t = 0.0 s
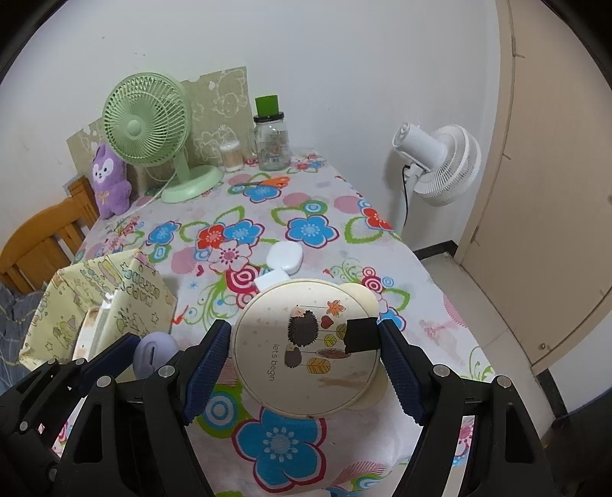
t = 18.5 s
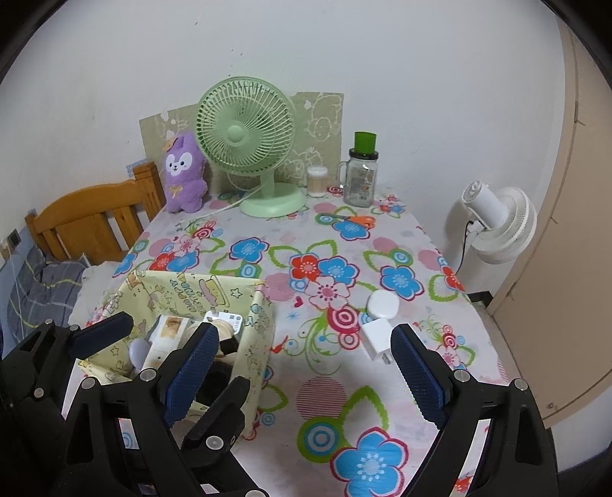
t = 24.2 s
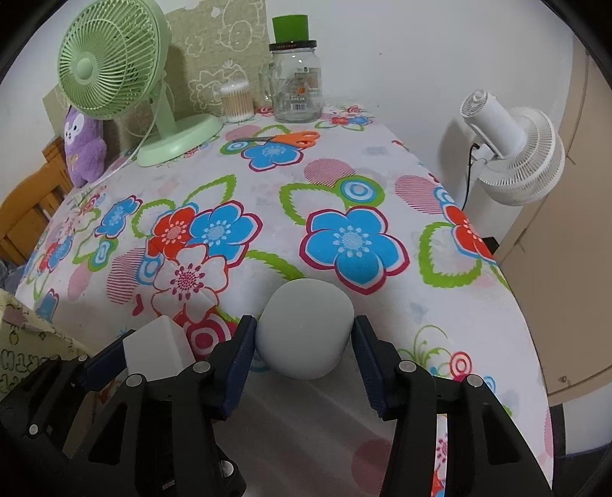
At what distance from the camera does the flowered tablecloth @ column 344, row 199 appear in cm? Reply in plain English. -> Estimated at 20.4 centimeters.
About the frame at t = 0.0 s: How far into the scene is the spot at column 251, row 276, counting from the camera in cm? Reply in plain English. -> It's 30.5 centimeters away.
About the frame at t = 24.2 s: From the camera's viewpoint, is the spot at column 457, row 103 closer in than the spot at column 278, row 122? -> no
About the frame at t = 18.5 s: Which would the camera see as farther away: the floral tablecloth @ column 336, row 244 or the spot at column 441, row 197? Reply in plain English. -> the spot at column 441, row 197
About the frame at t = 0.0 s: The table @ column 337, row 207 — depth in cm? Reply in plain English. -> Roughly 40.8 centimeters.
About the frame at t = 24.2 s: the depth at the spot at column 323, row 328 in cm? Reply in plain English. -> I'd say 10.9 centimeters.
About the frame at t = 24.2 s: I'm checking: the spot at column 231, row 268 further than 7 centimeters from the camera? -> yes
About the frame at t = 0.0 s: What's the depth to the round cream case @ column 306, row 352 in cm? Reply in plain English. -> I'd say 10.5 centimeters.
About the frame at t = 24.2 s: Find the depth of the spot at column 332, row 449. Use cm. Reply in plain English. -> Around 9.4 centimeters.
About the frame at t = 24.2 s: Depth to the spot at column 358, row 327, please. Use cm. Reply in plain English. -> Roughly 10.4 centimeters from the viewpoint.
